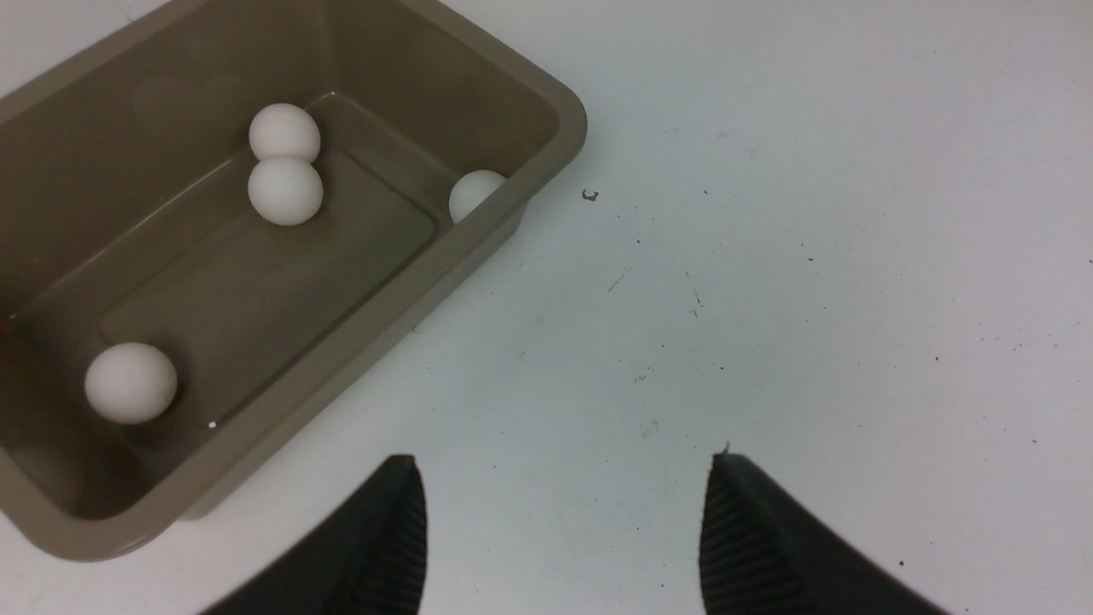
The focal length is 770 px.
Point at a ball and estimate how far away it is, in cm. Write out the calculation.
Position in the image: (131, 383)
Edges: (131, 342), (131, 424)
Size in pixels = 424 - 342 = 82 px
Real size ≈ 4.0 cm
Depth = focal length × real size / size in pixels = 770 × 4.0 / 82 = 37.6 cm
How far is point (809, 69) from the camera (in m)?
0.558
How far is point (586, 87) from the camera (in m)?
0.540
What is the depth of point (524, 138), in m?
0.432
